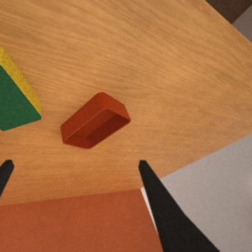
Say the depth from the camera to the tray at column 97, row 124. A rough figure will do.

36 centimetres.

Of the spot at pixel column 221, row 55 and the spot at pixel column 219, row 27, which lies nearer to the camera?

The spot at pixel column 219, row 27.

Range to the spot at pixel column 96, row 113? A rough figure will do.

27 centimetres.

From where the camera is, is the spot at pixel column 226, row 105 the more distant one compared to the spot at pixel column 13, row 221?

No.

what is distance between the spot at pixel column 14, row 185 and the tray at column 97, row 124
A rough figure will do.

39 centimetres.

